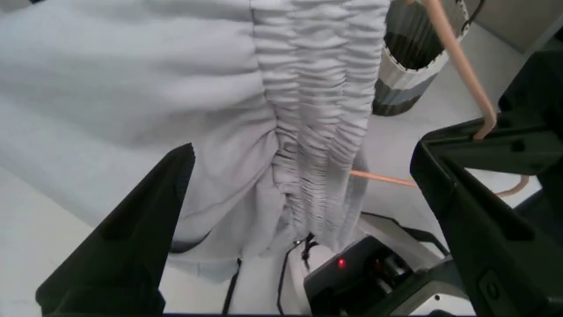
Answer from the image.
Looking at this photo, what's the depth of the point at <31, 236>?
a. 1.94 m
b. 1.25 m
b. 1.25 m
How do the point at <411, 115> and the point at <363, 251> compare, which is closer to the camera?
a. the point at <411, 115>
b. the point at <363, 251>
b. the point at <363, 251>
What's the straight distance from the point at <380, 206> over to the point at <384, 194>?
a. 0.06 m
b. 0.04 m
a. 0.06 m
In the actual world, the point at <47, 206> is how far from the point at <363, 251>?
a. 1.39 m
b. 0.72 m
a. 1.39 m
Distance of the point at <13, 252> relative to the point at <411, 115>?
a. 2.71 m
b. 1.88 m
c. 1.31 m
b. 1.88 m
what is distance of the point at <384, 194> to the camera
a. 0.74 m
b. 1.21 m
b. 1.21 m
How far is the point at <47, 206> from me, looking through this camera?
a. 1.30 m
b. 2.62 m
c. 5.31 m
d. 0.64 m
a. 1.30 m
